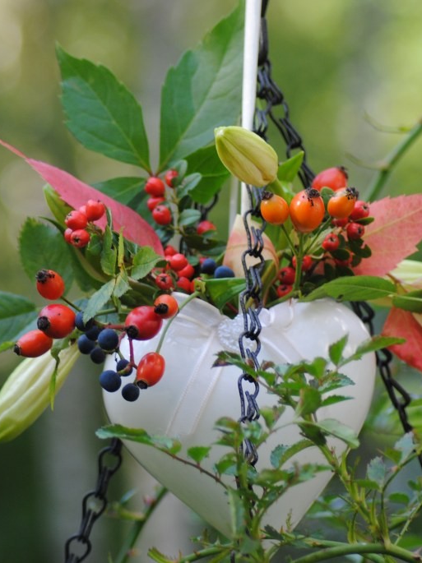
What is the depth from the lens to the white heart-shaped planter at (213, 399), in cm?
154.5
